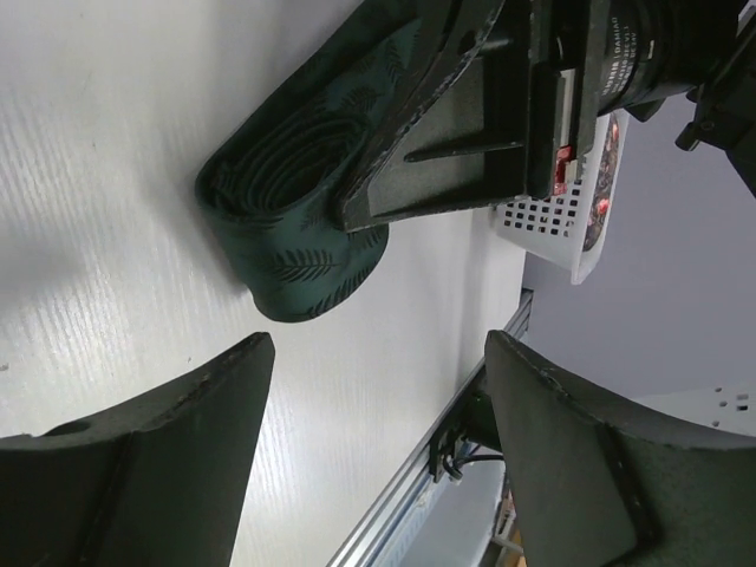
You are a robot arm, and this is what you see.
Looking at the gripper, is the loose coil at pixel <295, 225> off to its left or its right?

Going by the photo, left.

